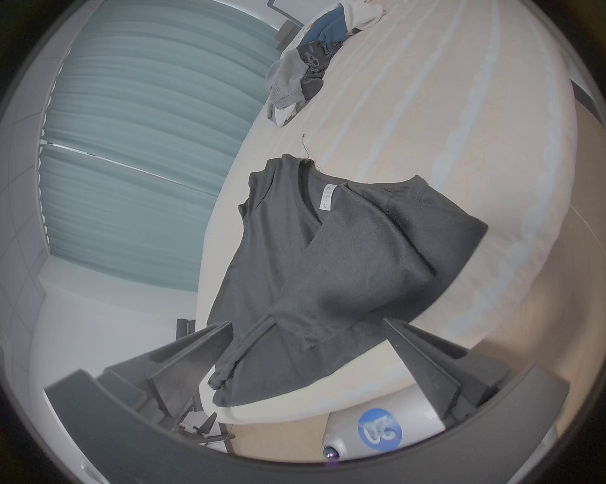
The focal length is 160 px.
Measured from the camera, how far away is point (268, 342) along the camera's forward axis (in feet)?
0.635

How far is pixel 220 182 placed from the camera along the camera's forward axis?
1.476 m

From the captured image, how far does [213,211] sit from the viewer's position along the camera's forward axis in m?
1.266

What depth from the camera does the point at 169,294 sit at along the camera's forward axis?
1.945 metres

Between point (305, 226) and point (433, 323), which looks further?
point (305, 226)

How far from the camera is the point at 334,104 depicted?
233 mm

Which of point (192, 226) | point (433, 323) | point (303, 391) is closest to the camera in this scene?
point (433, 323)

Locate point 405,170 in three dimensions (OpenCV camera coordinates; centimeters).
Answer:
(9.0, -6.2, 12.1)

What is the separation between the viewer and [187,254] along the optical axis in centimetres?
184.3

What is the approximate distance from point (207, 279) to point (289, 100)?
788 millimetres

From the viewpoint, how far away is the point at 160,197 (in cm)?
130.1

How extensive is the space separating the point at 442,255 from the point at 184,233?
2150mm

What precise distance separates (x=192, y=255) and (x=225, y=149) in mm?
1389

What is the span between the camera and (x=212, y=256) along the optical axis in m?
0.738

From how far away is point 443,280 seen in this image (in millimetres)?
82

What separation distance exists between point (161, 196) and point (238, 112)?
3.634 ft

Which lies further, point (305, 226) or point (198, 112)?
point (198, 112)

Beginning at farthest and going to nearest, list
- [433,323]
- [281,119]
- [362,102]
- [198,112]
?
1. [198,112]
2. [281,119]
3. [362,102]
4. [433,323]

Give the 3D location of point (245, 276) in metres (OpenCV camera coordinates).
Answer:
(-0.117, 0.071, 0.322)

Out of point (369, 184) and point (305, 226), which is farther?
point (305, 226)

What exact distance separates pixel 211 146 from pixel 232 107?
0.393 meters

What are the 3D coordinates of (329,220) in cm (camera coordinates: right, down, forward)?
(2.8, -2.2, 16.4)

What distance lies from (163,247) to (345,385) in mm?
2320
